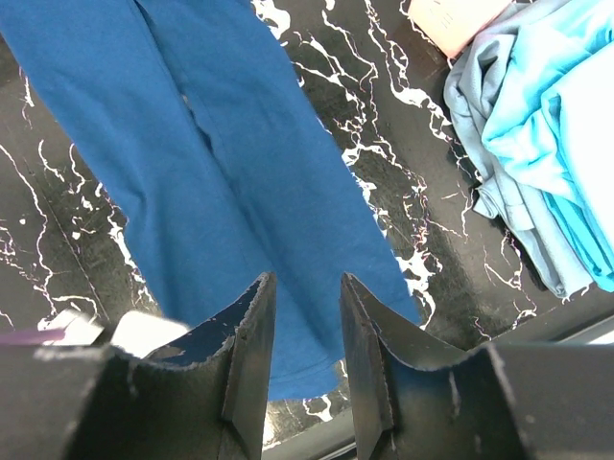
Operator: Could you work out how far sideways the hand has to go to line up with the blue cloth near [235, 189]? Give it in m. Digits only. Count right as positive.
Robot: -0.062
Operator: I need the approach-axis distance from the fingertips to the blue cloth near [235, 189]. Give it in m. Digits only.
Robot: 0.155
